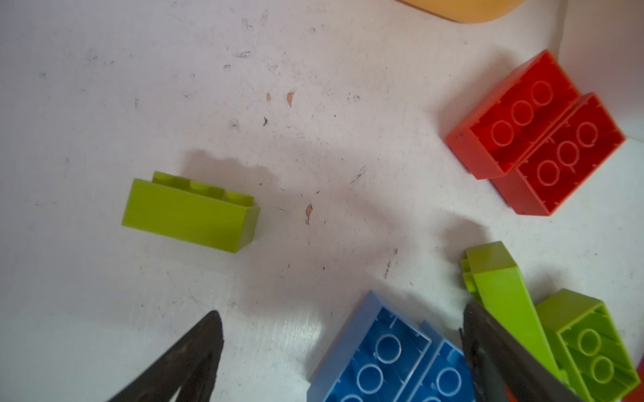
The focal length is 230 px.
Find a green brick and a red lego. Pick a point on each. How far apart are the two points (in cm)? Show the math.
Green brick: at (493, 277), depth ≈ 10.9 cm
Red lego: at (584, 137), depth ≈ 12.8 cm
Difference across the image ≈ 9.5 cm
Depth difference = 12.8 − 10.9 = 1.9 cm
Total distance = √(difference across the image² + depth difference²) = √(9.5² + 1.9²) = 9.7 cm
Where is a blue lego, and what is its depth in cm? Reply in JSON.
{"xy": [390, 360], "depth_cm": 11.4}
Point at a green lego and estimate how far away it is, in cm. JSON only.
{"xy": [175, 207], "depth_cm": 9.5}
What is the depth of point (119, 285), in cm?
12.1
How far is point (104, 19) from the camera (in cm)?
12.4
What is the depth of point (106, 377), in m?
0.120
